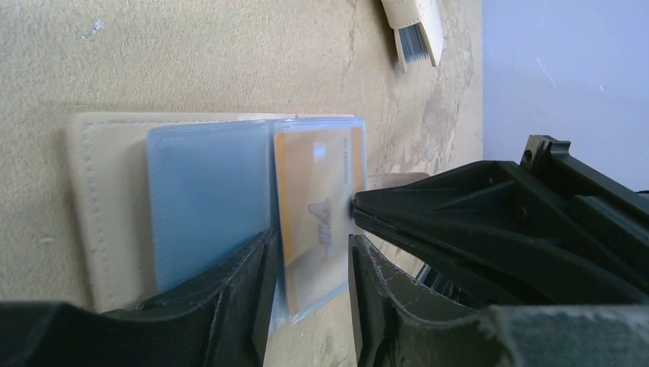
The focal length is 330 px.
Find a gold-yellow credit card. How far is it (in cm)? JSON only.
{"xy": [318, 156], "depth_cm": 16.3}
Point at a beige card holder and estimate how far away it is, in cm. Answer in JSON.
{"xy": [106, 134], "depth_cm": 10.1}
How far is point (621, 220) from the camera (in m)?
0.117
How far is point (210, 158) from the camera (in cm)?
12.0
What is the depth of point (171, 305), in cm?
7.0
